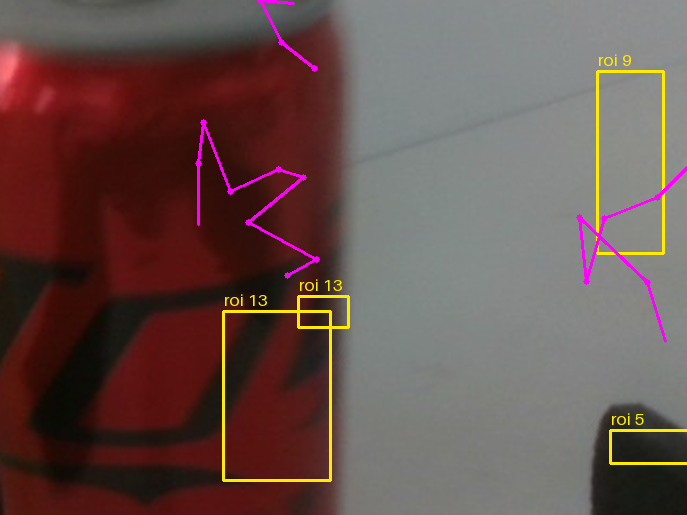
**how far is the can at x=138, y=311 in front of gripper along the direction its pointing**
The remaining forward travel before the fingers are even with the can at x=138, y=311 is 12.2 cm.

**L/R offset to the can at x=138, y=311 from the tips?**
To be in line with the can at x=138, y=311, the fingertips should slide 3.6 cm to the left.

